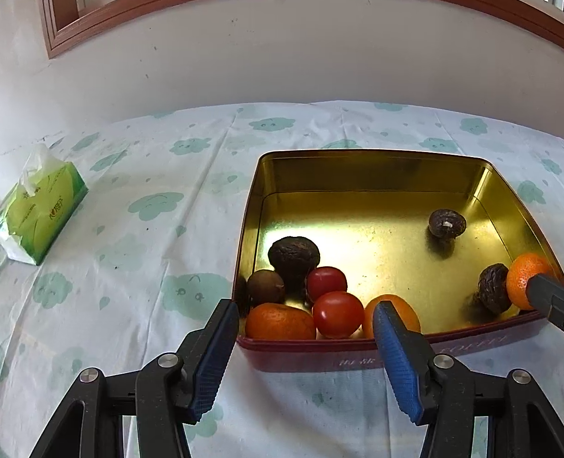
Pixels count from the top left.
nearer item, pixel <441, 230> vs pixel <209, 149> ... pixel <441, 230>
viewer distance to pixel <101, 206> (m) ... 0.306
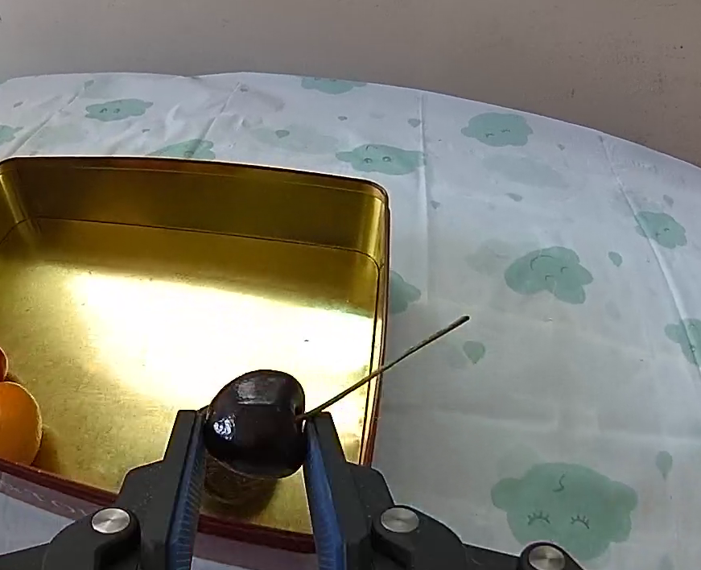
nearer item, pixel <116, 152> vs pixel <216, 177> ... pixel <216, 177>
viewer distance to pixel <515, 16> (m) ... 0.487
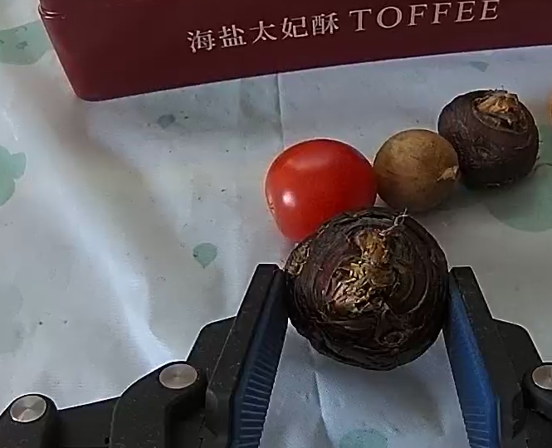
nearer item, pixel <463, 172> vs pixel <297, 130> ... pixel <463, 172>
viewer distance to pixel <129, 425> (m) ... 0.072
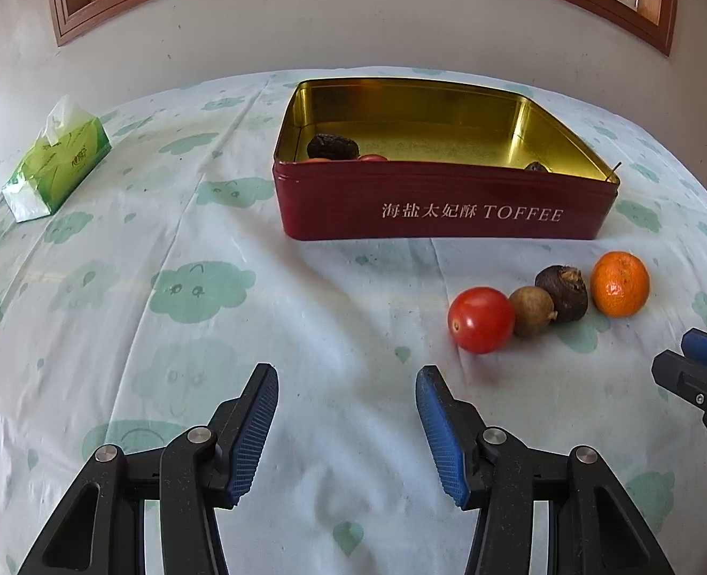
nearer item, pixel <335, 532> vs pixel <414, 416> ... pixel <335, 532>
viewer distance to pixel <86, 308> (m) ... 0.160
